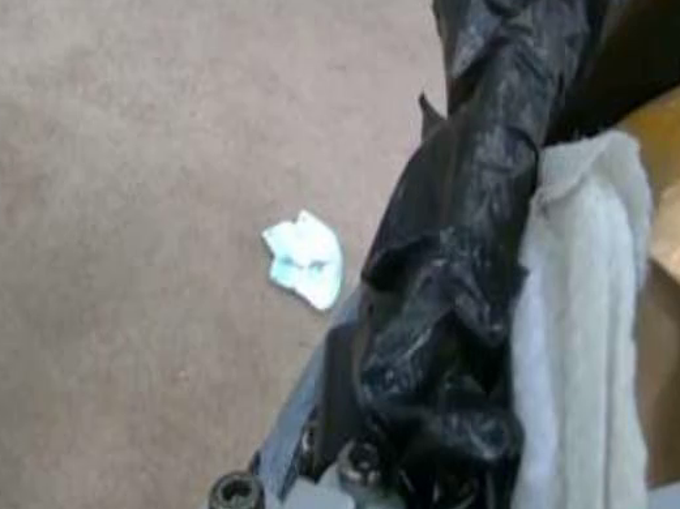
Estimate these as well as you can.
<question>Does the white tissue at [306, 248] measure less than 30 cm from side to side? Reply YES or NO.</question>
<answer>YES</answer>
